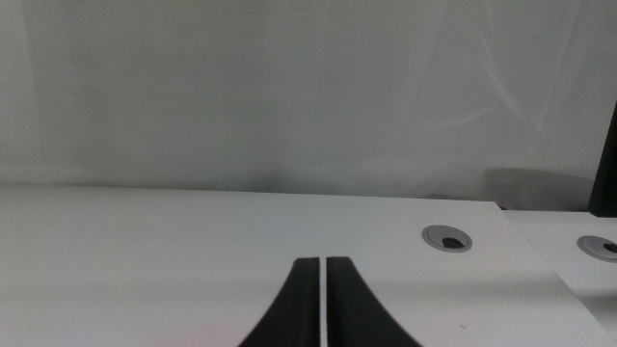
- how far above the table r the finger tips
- 19.6 cm
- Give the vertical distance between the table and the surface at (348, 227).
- 0.0 cm
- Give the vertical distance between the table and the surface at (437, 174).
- 1.9 cm
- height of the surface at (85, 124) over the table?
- 8.6 cm
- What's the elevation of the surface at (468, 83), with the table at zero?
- 15.8 cm
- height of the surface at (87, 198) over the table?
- 0.0 cm
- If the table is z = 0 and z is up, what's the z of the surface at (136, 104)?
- 11.5 cm
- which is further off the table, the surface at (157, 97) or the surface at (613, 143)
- The surface at (613, 143)
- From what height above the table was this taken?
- 27.2 cm
